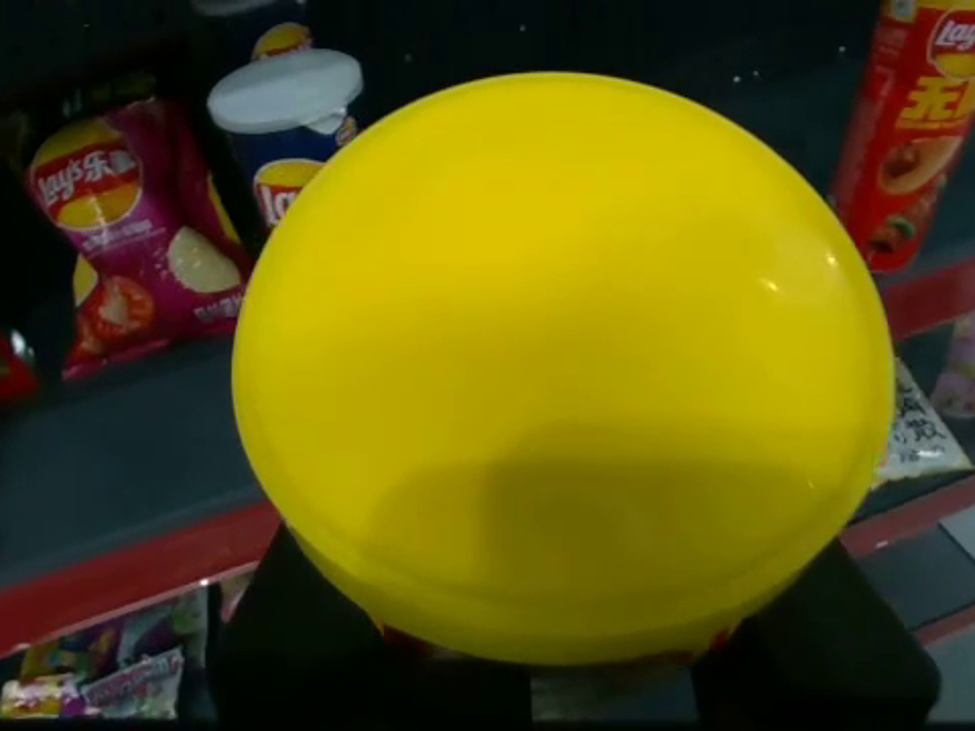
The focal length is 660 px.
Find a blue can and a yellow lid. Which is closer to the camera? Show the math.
Blue can: at (281, 102), depth ≈ 27.7 cm
Yellow lid: at (565, 352), depth ≈ 6.4 cm
Comparison: 6.4 < 27.7
Closer: yellow lid
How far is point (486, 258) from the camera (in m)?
0.068
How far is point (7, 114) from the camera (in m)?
0.467
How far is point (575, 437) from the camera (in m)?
0.062
